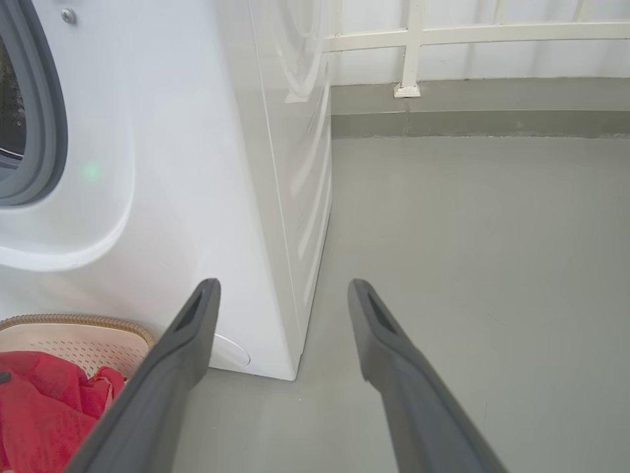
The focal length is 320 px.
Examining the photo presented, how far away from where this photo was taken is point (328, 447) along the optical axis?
352 millimetres

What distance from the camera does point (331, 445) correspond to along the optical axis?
13.89 inches

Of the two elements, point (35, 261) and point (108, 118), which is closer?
point (108, 118)

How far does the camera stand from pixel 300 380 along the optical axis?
40.6cm

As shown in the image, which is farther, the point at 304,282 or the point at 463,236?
the point at 463,236

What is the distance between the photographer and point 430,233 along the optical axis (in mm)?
612

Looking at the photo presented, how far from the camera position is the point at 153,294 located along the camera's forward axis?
1.000ft

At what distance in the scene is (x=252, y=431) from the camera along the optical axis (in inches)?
14.31

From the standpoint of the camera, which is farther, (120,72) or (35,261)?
(35,261)

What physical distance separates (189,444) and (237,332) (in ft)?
0.515

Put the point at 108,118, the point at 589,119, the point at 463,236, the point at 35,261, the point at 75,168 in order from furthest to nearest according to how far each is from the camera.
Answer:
the point at 589,119 > the point at 463,236 > the point at 35,261 > the point at 75,168 > the point at 108,118

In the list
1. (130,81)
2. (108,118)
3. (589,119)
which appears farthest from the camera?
(589,119)

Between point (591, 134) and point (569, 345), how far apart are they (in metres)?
0.666

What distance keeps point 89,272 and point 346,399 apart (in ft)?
1.062

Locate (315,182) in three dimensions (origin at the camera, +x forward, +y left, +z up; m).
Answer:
(0.409, 0.001, 0.067)

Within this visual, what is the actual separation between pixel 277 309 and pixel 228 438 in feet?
0.632

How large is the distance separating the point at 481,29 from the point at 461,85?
0.574ft

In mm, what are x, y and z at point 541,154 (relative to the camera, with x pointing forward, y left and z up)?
(809, -525, 192)

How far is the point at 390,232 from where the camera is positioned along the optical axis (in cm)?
61.7

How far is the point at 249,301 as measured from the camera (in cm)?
28.4

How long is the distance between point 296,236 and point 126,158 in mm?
169

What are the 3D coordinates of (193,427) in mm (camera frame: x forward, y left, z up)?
(364, 145, -230)

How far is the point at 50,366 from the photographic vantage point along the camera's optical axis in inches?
11.23
